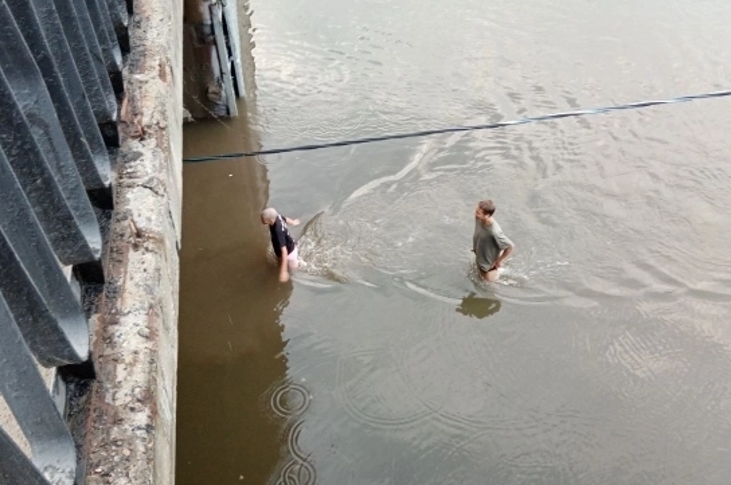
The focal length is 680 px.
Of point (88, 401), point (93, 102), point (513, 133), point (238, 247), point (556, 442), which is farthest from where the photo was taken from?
point (513, 133)

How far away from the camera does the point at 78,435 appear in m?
1.69

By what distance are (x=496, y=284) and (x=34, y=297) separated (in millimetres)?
5670

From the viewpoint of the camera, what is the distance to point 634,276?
6.83m

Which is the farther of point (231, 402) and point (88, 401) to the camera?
point (231, 402)

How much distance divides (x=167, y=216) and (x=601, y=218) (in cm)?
601

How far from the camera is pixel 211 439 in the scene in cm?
548

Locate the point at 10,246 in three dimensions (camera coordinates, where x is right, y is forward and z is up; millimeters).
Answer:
(-711, 1343, -8)

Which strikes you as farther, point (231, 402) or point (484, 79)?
point (484, 79)

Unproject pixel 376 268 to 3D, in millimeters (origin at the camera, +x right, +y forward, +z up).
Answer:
(116, 6956, -263)

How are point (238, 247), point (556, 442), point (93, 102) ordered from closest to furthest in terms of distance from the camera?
point (93, 102) < point (556, 442) < point (238, 247)

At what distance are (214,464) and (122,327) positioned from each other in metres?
3.72

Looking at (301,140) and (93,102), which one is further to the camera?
(301,140)

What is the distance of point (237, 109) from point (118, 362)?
302 inches

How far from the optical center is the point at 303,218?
7646mm

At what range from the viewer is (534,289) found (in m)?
6.73

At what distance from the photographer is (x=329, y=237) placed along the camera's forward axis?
7345 mm

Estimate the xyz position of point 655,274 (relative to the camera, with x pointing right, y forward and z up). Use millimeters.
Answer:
(2900, 6840, -325)

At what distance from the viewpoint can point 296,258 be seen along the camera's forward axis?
684cm

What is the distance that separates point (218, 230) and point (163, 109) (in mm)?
4798

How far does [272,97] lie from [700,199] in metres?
5.66

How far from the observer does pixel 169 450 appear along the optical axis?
82.1 inches

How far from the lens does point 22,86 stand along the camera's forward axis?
1727 millimetres
